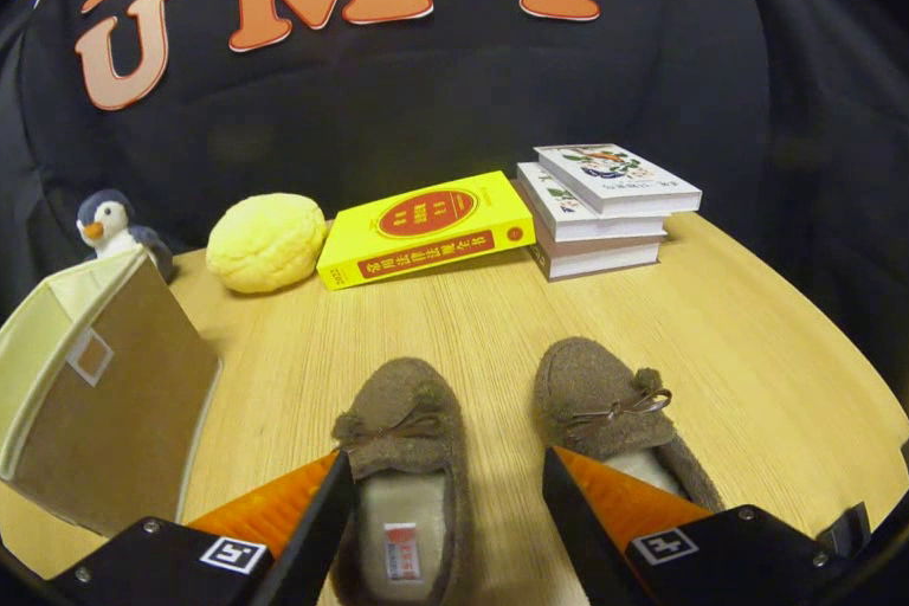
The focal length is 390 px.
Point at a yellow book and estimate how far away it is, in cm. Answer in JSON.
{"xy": [452, 221], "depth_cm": 45.2}
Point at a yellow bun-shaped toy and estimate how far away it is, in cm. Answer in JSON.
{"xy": [269, 233], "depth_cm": 42.2}
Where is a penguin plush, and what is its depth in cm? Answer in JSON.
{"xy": [116, 239], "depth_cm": 43.5}
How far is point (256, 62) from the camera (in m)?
0.501
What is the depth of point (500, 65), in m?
0.554
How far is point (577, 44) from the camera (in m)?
0.525
